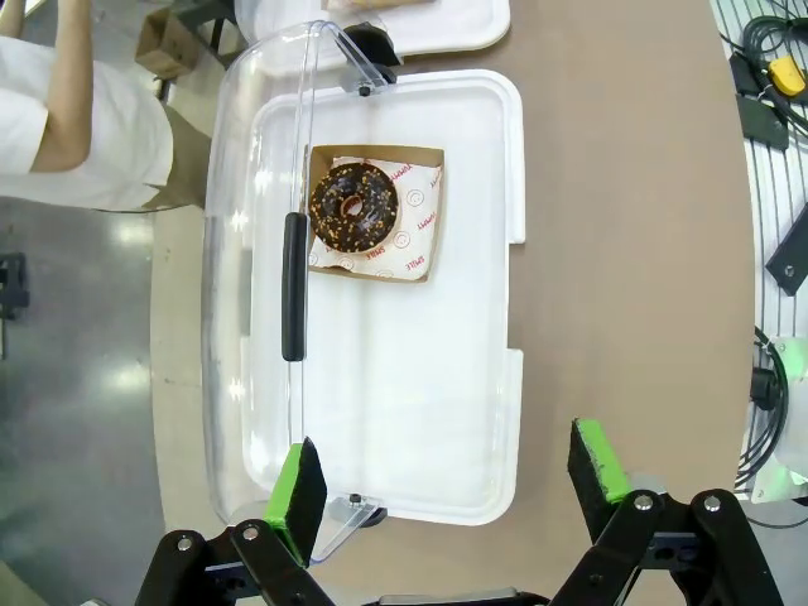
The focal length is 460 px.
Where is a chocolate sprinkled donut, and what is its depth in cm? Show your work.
Pixel: (355, 201)
Edges: (321, 239), (386, 175)
Size in pixels = sqrt((386 - 321)**2 + (239 - 175)**2) = 91 px
Physical size ~ 9.0 cm
Depth = focal length * physical size / size in pixels = 460 * 9.0 / 91 = 45.5 cm
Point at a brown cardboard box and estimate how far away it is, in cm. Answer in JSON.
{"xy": [167, 51], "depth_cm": 148.5}
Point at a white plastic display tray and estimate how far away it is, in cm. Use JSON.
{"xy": [413, 375], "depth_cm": 45.4}
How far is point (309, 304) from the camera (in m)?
0.483
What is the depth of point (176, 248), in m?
1.584
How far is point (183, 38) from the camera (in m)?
1.528
